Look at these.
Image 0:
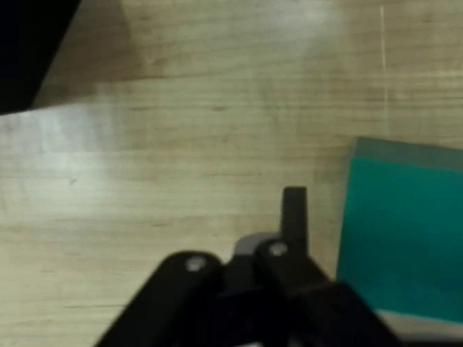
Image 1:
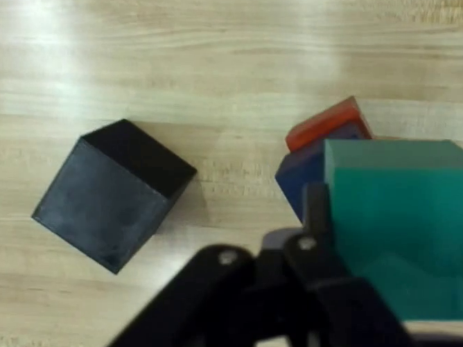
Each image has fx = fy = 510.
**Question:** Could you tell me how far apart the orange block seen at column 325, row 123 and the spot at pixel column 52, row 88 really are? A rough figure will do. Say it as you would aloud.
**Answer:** twenty-one centimetres

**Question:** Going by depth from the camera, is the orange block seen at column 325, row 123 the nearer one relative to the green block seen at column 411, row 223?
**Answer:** nope

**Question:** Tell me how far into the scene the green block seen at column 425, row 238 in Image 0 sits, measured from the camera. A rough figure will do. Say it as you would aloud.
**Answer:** thirteen centimetres

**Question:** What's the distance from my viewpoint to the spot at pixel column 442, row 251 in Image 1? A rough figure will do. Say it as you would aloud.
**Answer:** thirteen centimetres

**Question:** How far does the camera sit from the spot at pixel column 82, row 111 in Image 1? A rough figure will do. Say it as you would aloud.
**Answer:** forty centimetres

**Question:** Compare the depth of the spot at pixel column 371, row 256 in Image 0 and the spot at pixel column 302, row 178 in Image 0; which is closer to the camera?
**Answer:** the spot at pixel column 371, row 256 in Image 0

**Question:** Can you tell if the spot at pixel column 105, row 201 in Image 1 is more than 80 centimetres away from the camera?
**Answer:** nope

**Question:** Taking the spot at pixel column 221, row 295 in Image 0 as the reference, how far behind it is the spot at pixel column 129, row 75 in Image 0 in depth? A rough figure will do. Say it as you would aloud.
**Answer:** eight centimetres

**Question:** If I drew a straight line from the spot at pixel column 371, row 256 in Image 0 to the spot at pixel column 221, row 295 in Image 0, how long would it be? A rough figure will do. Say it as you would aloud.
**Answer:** five centimetres

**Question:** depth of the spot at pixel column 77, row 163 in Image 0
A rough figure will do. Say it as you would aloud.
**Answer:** twenty-one centimetres

